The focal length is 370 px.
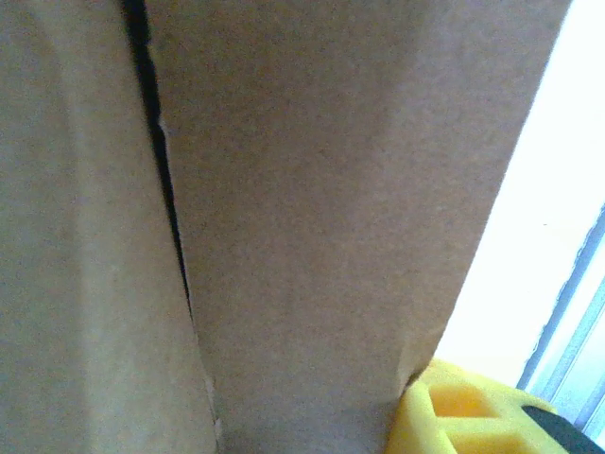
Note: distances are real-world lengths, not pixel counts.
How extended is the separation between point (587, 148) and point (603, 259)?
6.3 cm

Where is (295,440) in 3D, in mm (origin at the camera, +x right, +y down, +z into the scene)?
(0, 44, 77)

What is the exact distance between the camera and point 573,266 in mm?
207

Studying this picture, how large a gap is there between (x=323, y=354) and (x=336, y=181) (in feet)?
0.105

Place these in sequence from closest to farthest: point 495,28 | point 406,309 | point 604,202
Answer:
point 495,28, point 406,309, point 604,202

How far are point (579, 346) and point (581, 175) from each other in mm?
106

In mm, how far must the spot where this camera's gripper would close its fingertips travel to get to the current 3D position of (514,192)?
162

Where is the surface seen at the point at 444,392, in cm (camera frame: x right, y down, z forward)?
(2.8, 3.1, 6.9)

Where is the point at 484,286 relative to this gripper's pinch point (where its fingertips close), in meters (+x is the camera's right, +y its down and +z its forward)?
(0.109, -0.001, 0.123)

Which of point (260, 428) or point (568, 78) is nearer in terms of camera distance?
point (260, 428)

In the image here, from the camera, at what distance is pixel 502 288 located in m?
0.215

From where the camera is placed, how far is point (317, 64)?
0.043 m

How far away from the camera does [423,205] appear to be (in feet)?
0.172

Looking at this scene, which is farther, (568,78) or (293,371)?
(568,78)

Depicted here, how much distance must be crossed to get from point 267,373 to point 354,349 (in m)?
0.016

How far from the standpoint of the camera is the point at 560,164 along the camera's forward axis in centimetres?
18.8

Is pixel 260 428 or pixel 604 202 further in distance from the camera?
pixel 604 202

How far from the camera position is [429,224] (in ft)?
0.177

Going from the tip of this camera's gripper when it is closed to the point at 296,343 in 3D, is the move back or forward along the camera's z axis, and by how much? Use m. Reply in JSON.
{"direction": "back", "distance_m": 0.028}

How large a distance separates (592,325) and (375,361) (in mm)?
222

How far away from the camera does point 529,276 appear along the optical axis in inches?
8.31

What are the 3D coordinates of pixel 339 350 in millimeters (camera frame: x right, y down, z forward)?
(7, 21, 65)

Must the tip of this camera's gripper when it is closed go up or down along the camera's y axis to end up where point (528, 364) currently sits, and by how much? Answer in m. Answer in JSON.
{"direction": "down", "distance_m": 0.051}

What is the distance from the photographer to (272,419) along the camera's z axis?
7.4 centimetres

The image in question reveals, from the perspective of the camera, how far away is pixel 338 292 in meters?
0.060

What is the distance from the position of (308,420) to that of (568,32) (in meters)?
0.198

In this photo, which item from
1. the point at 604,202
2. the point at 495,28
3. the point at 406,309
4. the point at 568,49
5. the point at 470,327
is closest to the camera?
the point at 495,28
